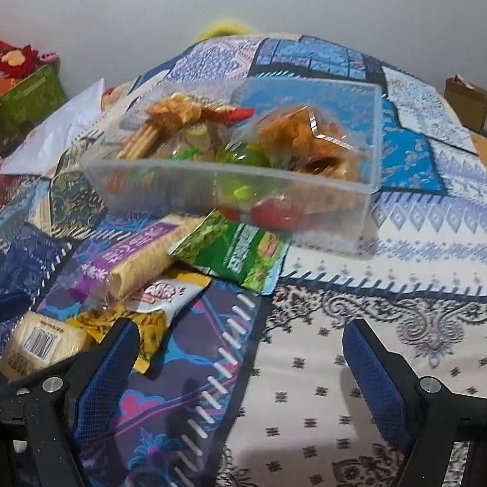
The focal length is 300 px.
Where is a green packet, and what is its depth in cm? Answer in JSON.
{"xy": [243, 254], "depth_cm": 20.5}
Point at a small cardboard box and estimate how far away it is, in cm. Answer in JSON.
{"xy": [470, 103], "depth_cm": 82.3}
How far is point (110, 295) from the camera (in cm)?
16.6
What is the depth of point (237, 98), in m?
0.37
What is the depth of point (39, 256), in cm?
28.2
